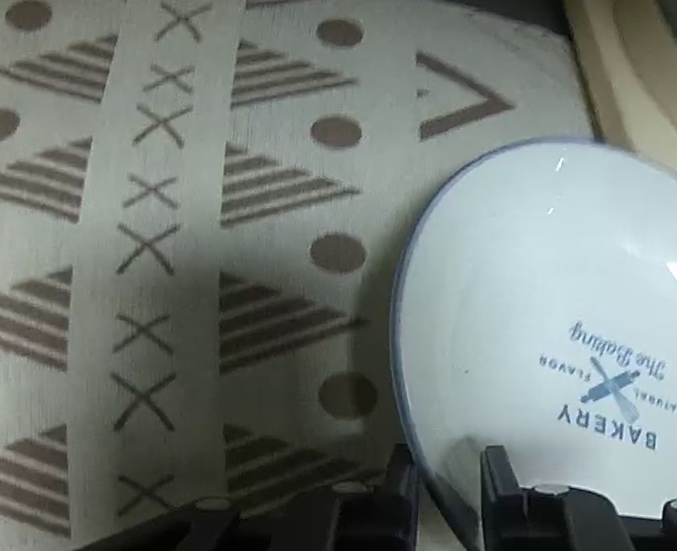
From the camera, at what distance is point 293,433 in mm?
182

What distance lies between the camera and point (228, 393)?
0.182m

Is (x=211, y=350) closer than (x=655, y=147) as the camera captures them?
Yes

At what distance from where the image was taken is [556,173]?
0.205 meters

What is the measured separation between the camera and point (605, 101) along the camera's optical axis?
0.245 m

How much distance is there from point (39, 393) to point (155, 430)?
3.7 centimetres

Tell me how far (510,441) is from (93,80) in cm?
18.9

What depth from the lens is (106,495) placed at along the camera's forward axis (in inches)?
6.38

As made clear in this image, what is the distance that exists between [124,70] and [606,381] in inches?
8.03

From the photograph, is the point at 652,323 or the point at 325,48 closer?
the point at 652,323

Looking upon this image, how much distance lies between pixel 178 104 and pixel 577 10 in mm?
188

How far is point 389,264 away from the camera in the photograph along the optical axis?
0.210 m

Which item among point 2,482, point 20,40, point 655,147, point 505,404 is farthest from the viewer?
point 655,147

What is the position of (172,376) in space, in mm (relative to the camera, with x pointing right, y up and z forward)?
(-50, -29, 180)

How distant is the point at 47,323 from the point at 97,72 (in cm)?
9.4

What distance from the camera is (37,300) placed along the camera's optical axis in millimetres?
177

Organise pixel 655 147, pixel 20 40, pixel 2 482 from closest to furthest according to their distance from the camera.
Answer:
pixel 2 482, pixel 20 40, pixel 655 147

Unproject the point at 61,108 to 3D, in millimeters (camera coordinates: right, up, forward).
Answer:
(-100, 59, 202)

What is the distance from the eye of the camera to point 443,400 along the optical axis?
0.586 feet

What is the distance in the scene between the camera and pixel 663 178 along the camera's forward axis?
21.0cm

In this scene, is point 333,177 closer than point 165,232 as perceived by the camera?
No

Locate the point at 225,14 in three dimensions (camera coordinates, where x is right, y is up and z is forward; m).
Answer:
(-0.048, 0.102, 0.230)

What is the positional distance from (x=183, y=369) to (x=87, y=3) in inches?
5.79
